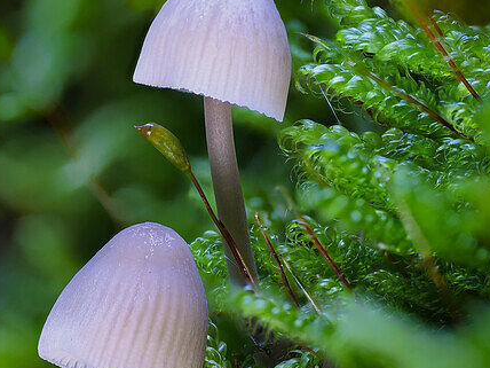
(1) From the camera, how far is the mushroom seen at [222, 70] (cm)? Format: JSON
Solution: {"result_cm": 5.9}
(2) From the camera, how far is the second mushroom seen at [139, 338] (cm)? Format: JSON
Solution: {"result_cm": 5.6}
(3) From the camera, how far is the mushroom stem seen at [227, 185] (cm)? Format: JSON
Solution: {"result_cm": 6.5}
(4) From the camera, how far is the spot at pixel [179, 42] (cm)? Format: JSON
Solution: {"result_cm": 6.0}
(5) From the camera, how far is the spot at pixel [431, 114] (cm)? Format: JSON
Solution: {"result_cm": 6.4}
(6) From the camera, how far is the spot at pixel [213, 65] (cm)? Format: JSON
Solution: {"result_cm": 5.9}
